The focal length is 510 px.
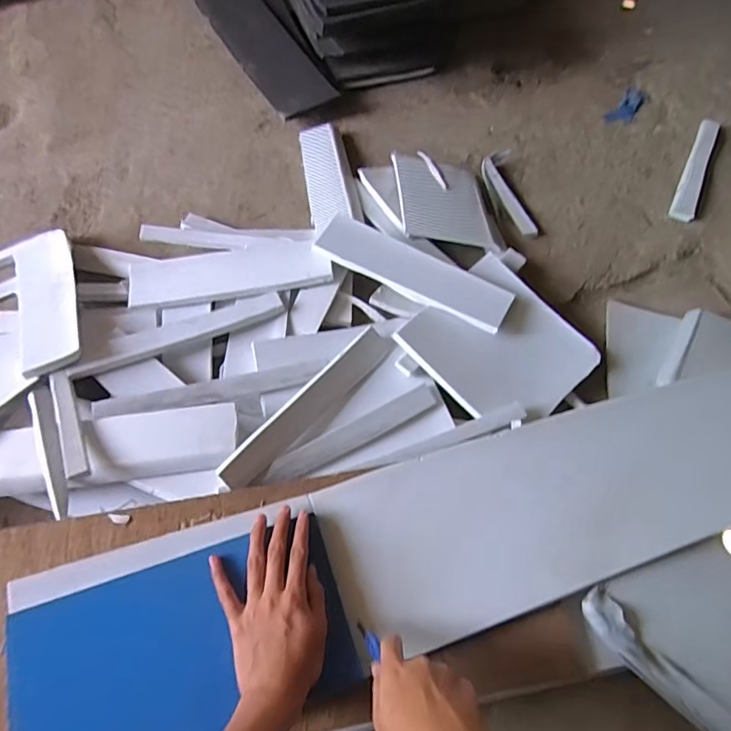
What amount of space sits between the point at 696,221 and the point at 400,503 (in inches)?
28.91

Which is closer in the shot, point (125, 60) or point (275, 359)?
point (275, 359)

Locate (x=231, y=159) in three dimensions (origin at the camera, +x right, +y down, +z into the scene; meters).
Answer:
(-0.242, -0.372, 0.920)

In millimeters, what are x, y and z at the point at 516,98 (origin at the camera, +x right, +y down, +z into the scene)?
(306, -541, 1035)

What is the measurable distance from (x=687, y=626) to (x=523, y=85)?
1.010 metres

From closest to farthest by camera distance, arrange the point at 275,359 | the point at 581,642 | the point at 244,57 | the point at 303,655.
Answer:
the point at 303,655 → the point at 581,642 → the point at 275,359 → the point at 244,57

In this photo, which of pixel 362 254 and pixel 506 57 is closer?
pixel 362 254

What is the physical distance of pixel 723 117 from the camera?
1.011 metres

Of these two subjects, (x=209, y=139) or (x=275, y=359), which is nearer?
(x=275, y=359)

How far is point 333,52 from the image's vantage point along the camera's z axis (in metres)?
0.996

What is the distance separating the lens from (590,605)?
0.486m

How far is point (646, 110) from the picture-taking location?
1.023m

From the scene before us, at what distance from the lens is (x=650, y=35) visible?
1147 millimetres

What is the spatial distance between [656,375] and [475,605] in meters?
0.388

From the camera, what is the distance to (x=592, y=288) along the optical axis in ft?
2.629

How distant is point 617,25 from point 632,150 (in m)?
0.421

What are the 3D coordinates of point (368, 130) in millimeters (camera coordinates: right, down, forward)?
(6, -441, 958)

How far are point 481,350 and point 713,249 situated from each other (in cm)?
51.4

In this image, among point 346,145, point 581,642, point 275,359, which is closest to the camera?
point 581,642

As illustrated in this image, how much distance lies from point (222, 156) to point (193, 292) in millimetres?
332

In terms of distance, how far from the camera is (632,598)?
49.4 centimetres

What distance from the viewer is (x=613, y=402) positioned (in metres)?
0.611

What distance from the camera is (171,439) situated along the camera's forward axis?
0.585 meters
